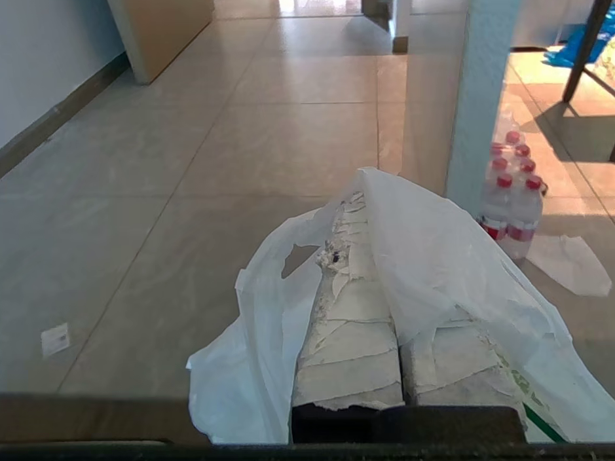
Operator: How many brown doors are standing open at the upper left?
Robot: There is one brown door at the upper left.
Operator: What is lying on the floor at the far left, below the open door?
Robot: A small white scrap
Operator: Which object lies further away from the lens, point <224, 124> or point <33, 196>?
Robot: point <224, 124>
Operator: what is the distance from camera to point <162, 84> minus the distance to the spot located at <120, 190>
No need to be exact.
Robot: 60 centimeters
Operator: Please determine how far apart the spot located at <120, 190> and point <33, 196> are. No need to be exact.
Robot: 26 centimeters
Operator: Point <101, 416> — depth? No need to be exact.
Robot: 79 centimeters
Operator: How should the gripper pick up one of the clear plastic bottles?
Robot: Grip it gently around the body and keep it upright so the thin plastic isn't crushed.
